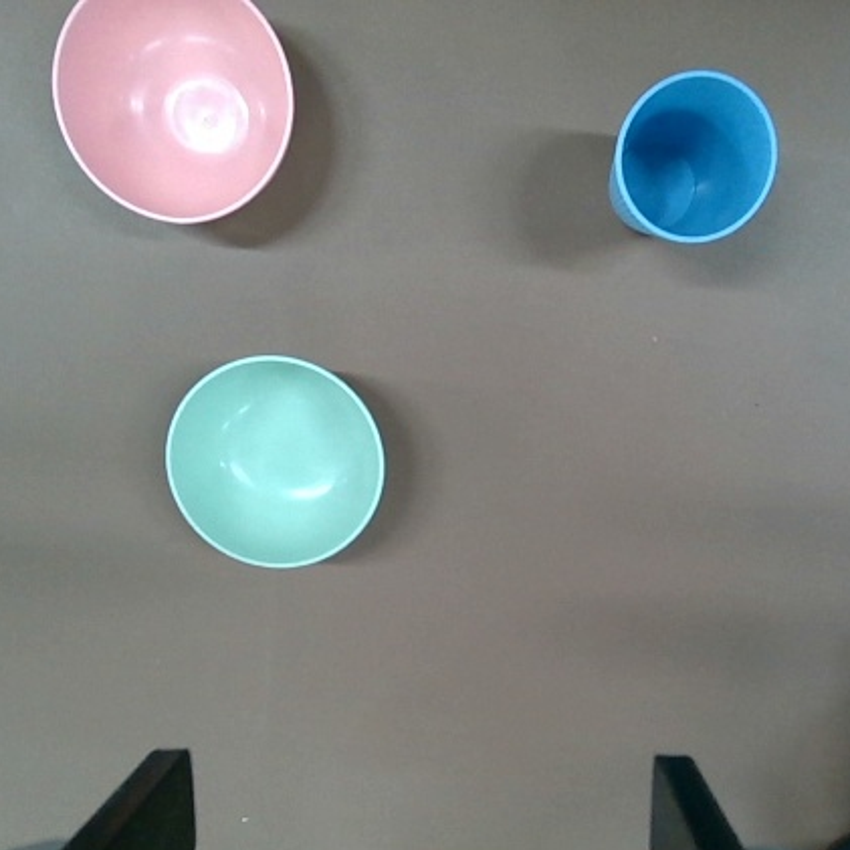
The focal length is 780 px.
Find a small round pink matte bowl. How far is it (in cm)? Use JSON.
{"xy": [174, 89], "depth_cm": 47.5}
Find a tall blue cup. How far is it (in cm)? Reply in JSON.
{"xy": [693, 170], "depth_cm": 49.5}
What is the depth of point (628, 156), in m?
0.49
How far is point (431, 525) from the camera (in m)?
0.56
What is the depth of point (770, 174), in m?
0.41
